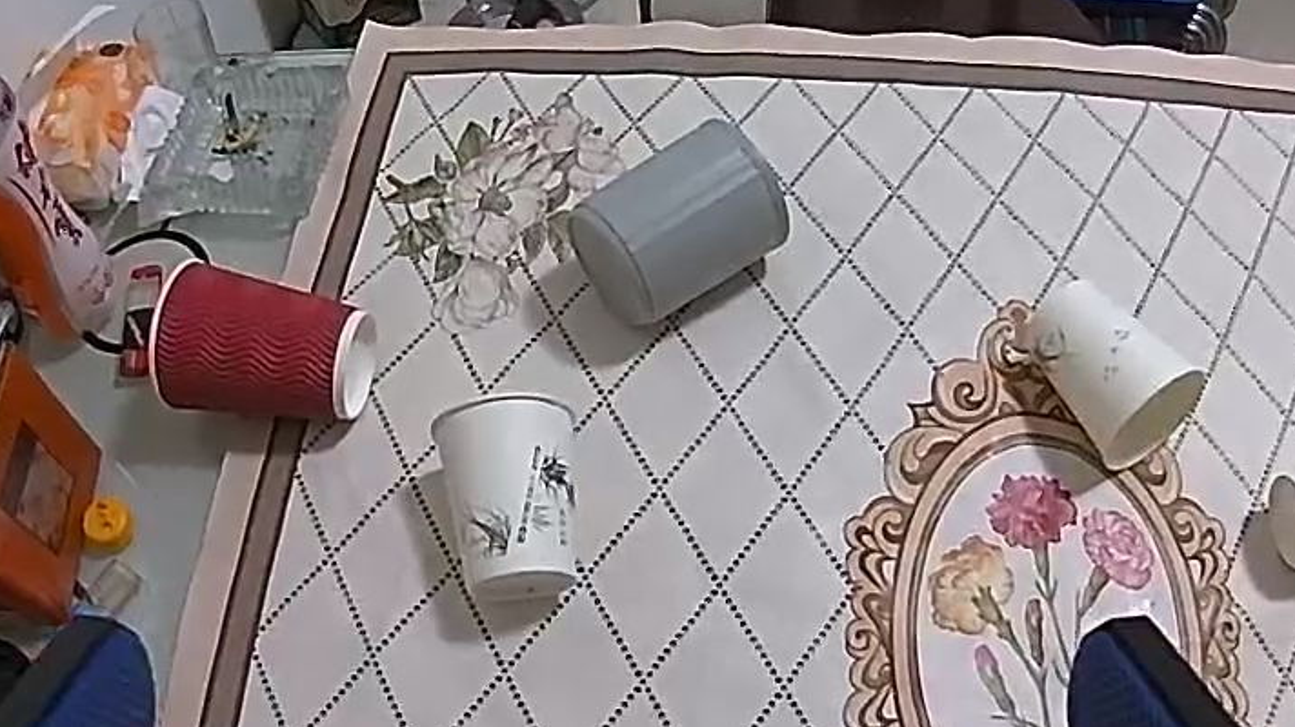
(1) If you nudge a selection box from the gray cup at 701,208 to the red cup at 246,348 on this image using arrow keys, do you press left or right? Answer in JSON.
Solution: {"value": "left"}
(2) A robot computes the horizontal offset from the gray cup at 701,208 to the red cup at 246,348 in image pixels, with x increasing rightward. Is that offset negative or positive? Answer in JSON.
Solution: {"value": "negative"}
